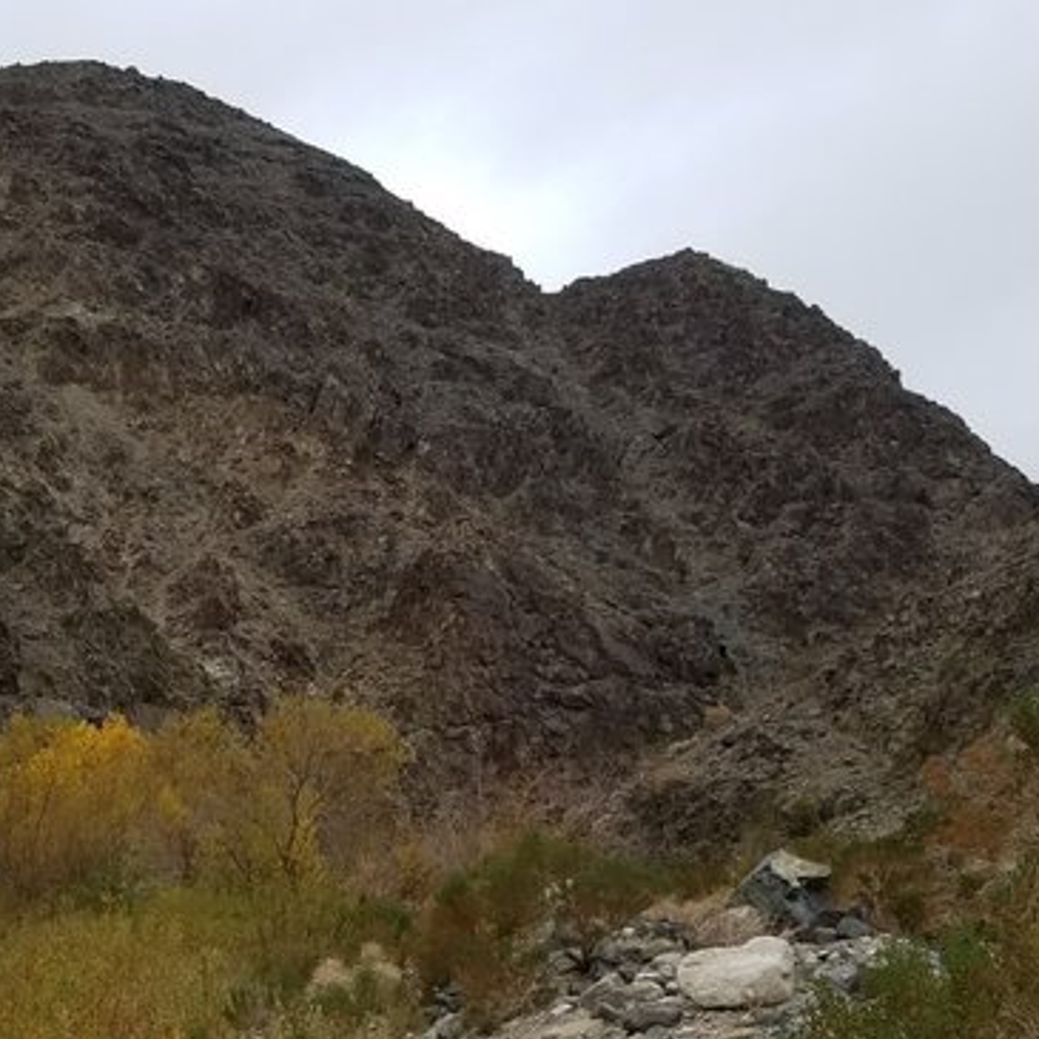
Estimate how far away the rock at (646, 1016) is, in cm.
838.3
